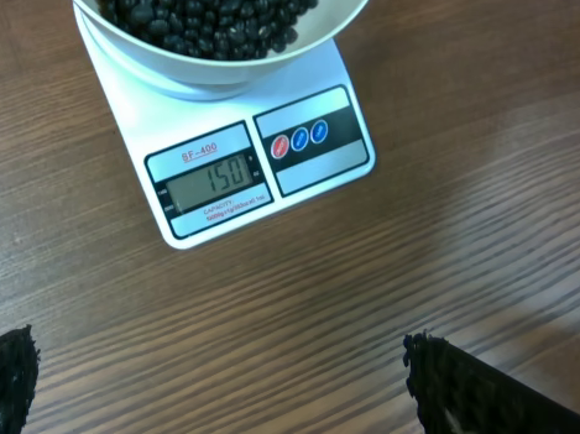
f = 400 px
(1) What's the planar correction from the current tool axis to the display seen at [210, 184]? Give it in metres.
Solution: The in-plane displacement from the gripper axis to the display seen at [210, 184] amounts to 0.013 m to the left and 0.022 m down.
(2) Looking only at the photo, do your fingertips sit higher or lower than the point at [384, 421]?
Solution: In the photo, the fingertips appear higher than the point at [384, 421].
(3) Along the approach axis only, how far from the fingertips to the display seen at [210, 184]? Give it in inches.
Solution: 6.4 in ahead.
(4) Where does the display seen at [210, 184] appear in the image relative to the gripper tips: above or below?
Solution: The display seen at [210, 184] appears above the gripper tips in the image.
